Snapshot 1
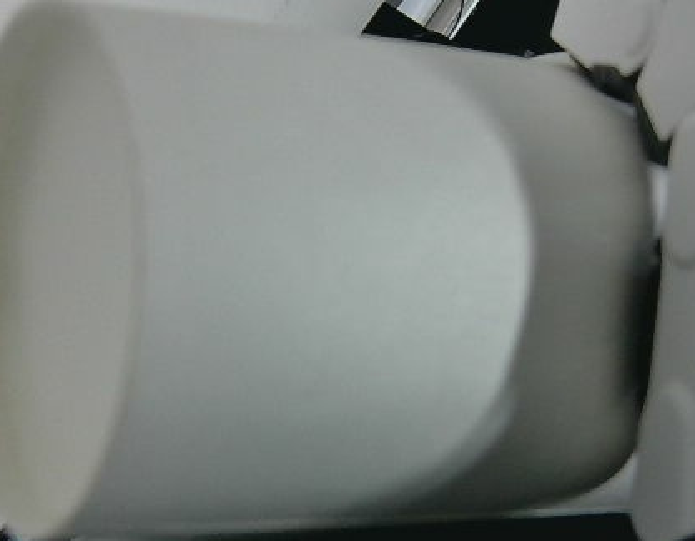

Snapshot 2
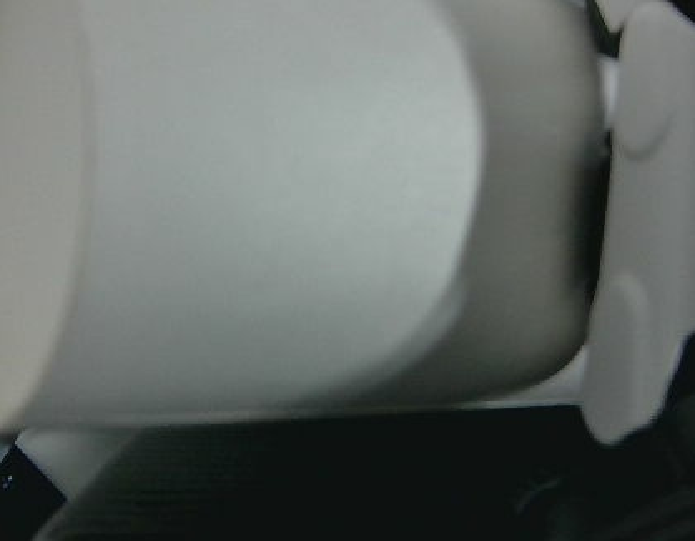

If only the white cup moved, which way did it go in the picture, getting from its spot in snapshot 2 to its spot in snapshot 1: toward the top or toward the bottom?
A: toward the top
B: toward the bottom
B
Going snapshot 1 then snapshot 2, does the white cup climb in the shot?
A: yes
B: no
A
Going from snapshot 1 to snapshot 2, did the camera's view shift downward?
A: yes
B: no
A
